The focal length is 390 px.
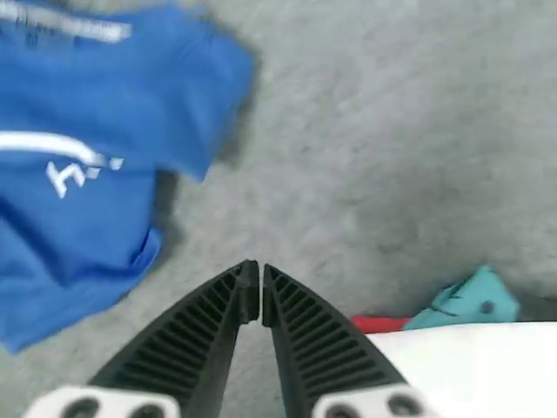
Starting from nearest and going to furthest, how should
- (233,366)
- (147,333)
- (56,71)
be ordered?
(147,333), (56,71), (233,366)

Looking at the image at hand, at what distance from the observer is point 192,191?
25.9 centimetres

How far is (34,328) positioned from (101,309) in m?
0.043

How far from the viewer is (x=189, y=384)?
8.2 cm

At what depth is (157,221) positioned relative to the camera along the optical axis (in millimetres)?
258

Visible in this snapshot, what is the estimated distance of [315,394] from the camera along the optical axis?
0.081 metres

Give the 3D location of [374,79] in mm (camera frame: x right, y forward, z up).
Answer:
(60, 271, 89)

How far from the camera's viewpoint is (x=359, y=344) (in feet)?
0.306

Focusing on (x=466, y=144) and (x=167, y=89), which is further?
(x=466, y=144)

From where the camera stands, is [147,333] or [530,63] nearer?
[147,333]

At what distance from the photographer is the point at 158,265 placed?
0.857ft

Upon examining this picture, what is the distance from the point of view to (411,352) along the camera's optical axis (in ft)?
0.814

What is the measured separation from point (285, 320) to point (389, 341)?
0.550ft

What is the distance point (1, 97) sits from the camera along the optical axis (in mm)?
233

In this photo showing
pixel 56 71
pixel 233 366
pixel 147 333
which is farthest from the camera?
pixel 233 366

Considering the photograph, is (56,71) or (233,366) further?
(233,366)

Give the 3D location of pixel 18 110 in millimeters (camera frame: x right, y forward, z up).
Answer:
(-161, 236, 60)

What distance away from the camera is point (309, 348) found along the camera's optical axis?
0.308 feet

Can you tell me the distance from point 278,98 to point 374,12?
88 mm

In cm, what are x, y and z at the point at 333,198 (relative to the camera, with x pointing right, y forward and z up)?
(3.3, 27.6, 0.7)

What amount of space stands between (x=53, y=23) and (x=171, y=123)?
0.090 meters

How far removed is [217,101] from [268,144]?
0.043 metres

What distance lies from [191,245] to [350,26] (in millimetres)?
181
